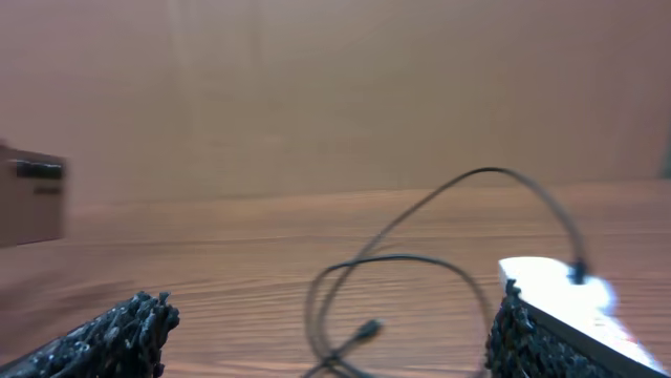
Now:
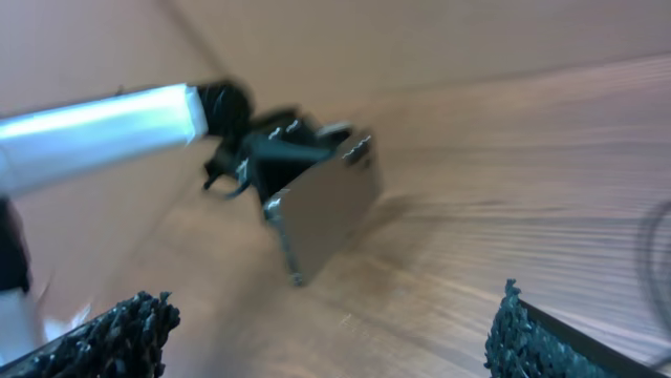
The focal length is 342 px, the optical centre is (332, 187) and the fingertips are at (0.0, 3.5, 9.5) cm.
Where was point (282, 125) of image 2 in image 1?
out of view
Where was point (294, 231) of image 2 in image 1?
out of view
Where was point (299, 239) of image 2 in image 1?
out of view
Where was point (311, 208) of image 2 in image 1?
out of view
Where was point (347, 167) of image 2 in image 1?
[16, 177]
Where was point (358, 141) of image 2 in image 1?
[41, 161]
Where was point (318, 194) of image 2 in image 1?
out of view
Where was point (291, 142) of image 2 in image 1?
out of view
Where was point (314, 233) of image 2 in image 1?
out of view
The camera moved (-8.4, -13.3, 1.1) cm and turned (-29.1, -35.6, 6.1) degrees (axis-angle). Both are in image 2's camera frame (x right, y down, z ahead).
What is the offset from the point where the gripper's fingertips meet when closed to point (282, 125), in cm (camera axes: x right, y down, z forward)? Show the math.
Same point in image 1: out of view, so can't triangulate
Estimated depth ≈ 33.0 cm
Right of the camera = (x − centre x) × depth ÷ focal length = (282 − 332) × 33.0 ÷ 342 = -4.8 cm
Down from the camera = (y − centre y) × depth ÷ focal length = (125 − 187) × 33.0 ÷ 342 = -6.0 cm
Offset = (right, down, depth) − fingertips = (-4.8, -6.0, 33.0) − (0.0, 3.5, 9.5) = (-4.8, -9.5, 23.5) cm
Between the fingers? no
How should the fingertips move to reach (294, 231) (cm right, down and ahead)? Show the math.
Same point in image 1: out of view, so can't triangulate
Estimated depth ≈ 25.2 cm
Right of the camera = (x − centre x) × depth ÷ focal length = (294 − 332) × 25.2 ÷ 342 = -2.8 cm
Down from the camera = (y − centre y) × depth ÷ focal length = (231 − 187) × 25.2 ÷ 342 = 3.2 cm
Offset = (right, down, depth) − fingertips = (-2.8, 3.2, 25.2) − (0.0, 3.5, 9.5) = (-2.8, -0.3, 15.7) cm
Between the fingers? no
